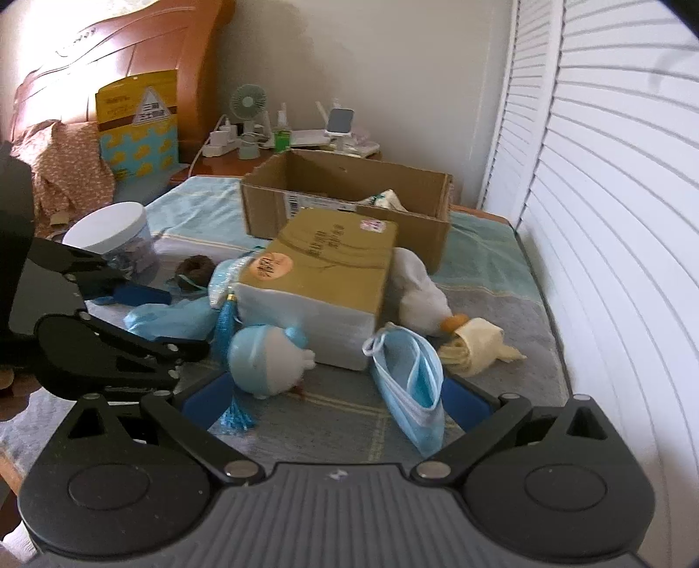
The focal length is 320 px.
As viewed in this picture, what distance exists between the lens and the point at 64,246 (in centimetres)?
17.0

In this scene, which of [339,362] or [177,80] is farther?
[177,80]

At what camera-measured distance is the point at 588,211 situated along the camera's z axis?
0.785 feet

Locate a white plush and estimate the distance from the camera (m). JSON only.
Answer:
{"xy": [420, 293], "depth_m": 0.253}

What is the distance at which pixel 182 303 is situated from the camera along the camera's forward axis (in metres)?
0.23

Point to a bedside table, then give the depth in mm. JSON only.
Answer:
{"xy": [218, 166], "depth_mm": 759}

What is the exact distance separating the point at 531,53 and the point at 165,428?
821mm

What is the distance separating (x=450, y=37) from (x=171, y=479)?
105.3cm

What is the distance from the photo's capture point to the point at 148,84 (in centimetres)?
63.7

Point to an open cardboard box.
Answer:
[345, 199]

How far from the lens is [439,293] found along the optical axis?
0.26 meters

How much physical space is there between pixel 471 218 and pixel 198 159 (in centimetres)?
76.5

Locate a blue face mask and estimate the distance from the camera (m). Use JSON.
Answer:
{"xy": [413, 385], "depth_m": 0.175}

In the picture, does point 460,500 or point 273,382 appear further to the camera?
point 273,382

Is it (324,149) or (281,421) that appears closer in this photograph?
(281,421)

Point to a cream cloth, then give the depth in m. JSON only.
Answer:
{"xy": [476, 352], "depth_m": 0.204}

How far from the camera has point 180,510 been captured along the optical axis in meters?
0.04

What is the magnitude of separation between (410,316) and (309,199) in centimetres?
15.5

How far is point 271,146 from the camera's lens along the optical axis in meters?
0.87

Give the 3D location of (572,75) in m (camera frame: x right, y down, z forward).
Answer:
(0.288, -0.276, 0.247)

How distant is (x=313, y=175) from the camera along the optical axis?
43.1 centimetres

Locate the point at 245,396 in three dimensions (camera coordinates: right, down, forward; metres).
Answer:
(-0.063, 0.065, 0.207)
